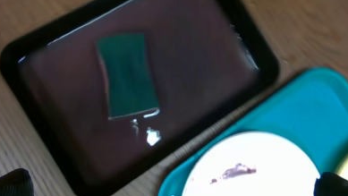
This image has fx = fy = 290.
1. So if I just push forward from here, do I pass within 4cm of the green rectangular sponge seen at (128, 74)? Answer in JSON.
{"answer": false}
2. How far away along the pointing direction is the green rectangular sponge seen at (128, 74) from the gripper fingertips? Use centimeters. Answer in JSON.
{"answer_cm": 24.6}
